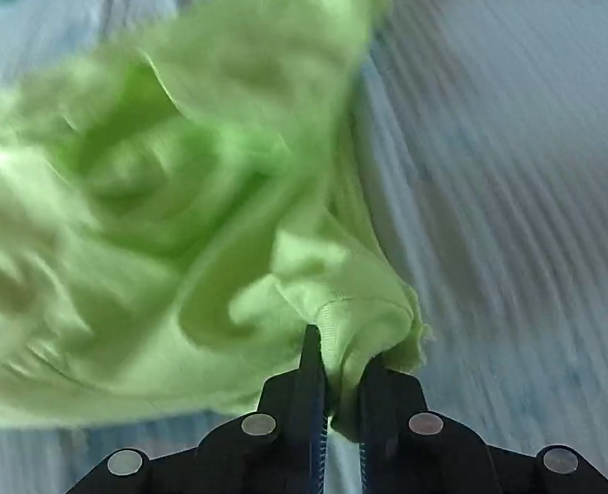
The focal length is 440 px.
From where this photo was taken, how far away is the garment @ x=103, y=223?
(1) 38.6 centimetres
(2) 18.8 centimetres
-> 2
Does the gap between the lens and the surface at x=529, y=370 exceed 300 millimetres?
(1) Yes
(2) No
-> 2
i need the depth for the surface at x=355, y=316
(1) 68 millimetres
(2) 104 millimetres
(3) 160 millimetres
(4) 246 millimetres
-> 2
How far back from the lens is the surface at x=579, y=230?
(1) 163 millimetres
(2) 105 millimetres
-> 1
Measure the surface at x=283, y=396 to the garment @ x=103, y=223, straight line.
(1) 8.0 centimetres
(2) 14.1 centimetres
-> 2
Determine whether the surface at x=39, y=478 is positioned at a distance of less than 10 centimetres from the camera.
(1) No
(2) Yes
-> 1
